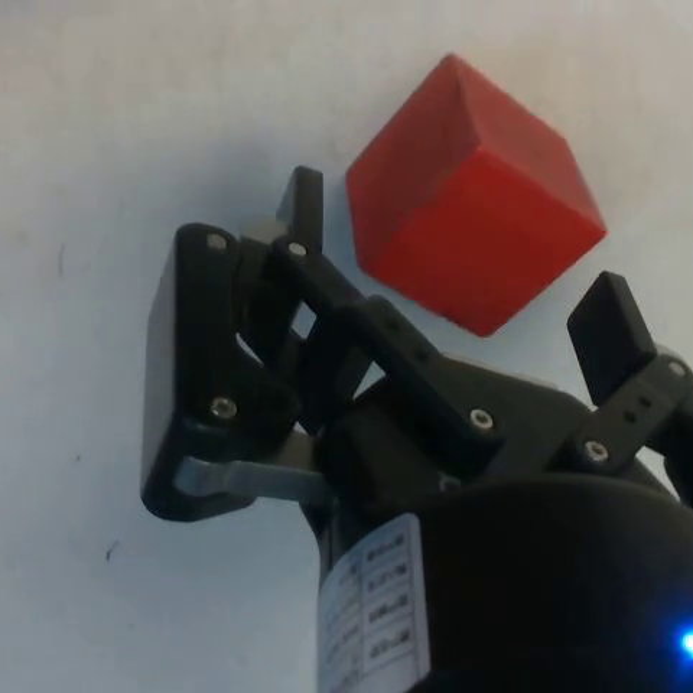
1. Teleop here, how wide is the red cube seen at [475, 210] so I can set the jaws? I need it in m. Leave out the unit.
0.067
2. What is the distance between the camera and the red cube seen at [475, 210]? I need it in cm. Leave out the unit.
22.6
